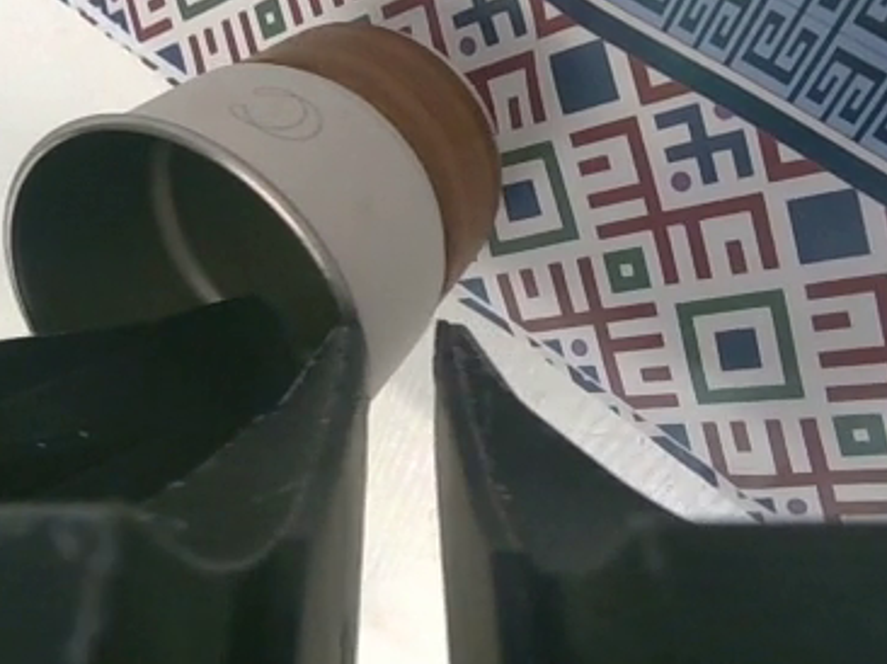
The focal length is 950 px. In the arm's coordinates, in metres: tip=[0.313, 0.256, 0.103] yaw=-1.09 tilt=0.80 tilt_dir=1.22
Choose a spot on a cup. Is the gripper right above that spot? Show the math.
Cup: pixel (316, 178)
Spot straight below the gripper: (633, 202)
Error right in the image ≈ -0.020 m
Error up in the image ≈ 0.023 m
Image right, in the arm's axes = (cos(yaw), sin(yaw)) = (cos(-1.09), sin(-1.09)) = (0.462, -0.887)
Image up, in the arm's axes = (-sin(yaw), cos(yaw)) = (0.887, 0.462)
Move = error right × image right + error up × image up = -0.020 × (0.462, -0.887) + 0.023 × (0.887, 0.462) = (0.011, 0.028) m
New position = tip + move = (0.313, 0.256) + (0.011, 0.028) = (0.324, 0.284) m
Length of the move = √(0.011² + 0.028²) = 0.030 m
Lined up (within 0.02 m)? 0.030 ≥ 0.02, so no
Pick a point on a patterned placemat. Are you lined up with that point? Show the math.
Patterned placemat: pixel (842, 166)
Spot straight below the gripper: (633, 202)
Error right in the image ≈ 0.045 m
Error up in the image ≈ 0.015 m
Image right, in the arm's axes = (cos(yaw), sin(yaw)) = (cos(-1.09), sin(-1.09)) = (0.462, -0.887)
Image up, in the arm's axes = (-sin(yaw), cos(yaw)) = (0.887, 0.462)
Move = error right × image right + error up × image up = 0.045 × (0.462, -0.887) + 0.015 × (0.887, 0.462) = (0.034, -0.033) m
New position = tip + move = (0.313, 0.256) + (0.034, -0.033) = (0.347, 0.223) m
Length of the move = √(0.034² + (-0.033)²) = 0.047 m
Lined up (within 0.02 m)? 0.047 ≥ 0.02, so no
